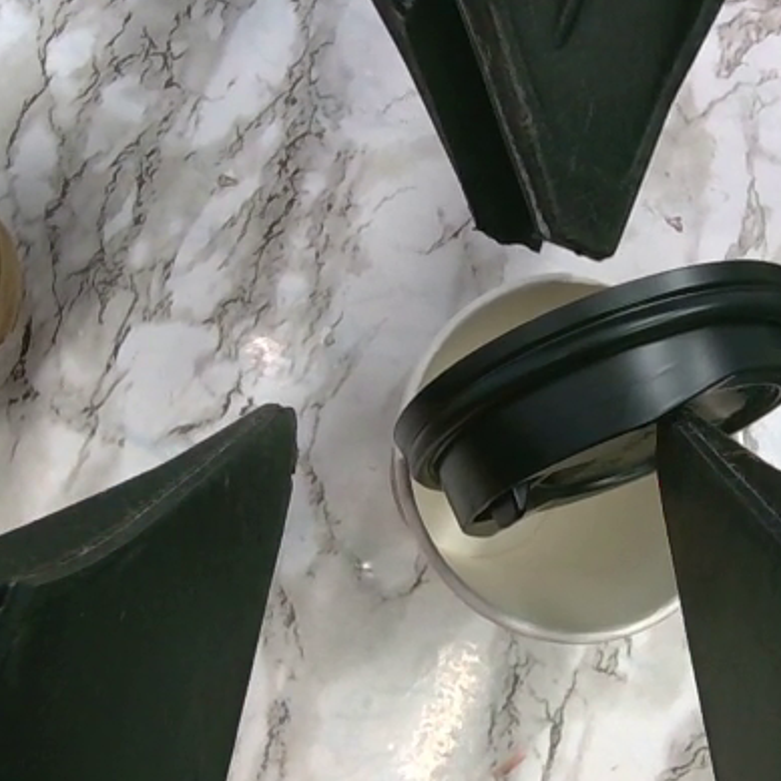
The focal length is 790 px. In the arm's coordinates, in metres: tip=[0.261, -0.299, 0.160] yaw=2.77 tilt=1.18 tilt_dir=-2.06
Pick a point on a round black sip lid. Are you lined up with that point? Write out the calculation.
Round black sip lid: pixel (539, 420)
Going straight down, the gripper lands at: (473, 427)
Gap right in the image ~ 0.007 m
Gap up in the image ~ -0.002 m
Image right, in the arm's axes = (cos(yaw), sin(yaw)) = (cos(2.77), sin(2.77)) = (-0.932, 0.363)
Image up, in the arm's axes = (-sin(yaw), cos(yaw)) = (-0.363, -0.932)
Move = gap right * image right + gap up * image up = 0.007 * (-0.932, 0.363) + (-0.002) * (-0.363, -0.932) = (-0.006, 0.004) m
Target = tip + move = (0.261, -0.299) + (-0.006, 0.004) = (0.255, -0.295) m
Distance to move = sqrt((-0.006)**2 + 0.004**2) = 0.007 m
Lined up (within 0.02 m)? 0.007 < 0.02, so yes
